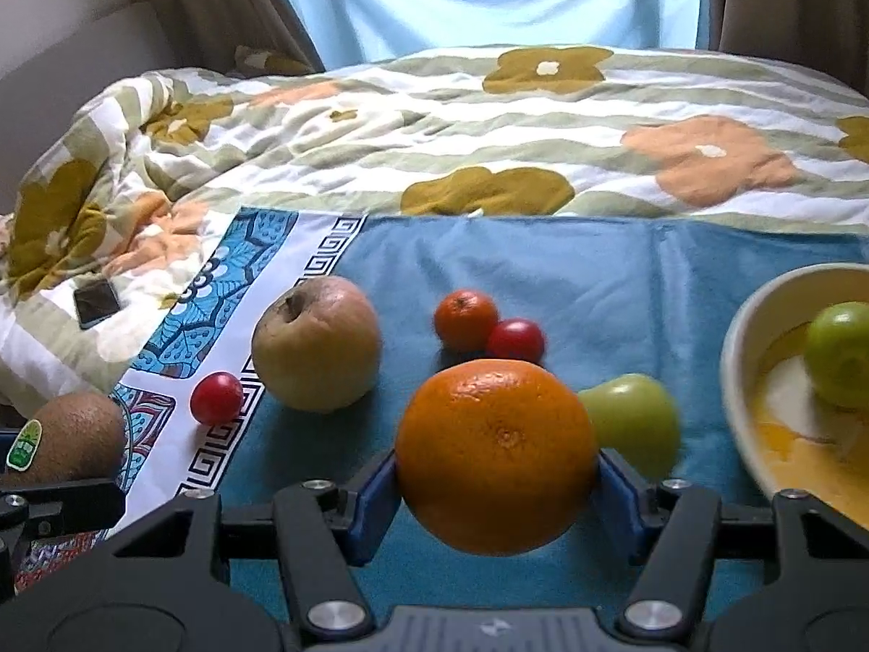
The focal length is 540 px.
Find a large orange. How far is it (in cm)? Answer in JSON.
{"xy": [495, 446], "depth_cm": 11.8}
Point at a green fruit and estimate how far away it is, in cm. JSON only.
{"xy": [849, 354], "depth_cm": 21.7}
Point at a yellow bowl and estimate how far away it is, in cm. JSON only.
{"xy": [797, 296], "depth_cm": 27.2}
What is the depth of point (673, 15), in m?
1.299
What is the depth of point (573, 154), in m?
0.800
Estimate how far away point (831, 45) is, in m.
1.078
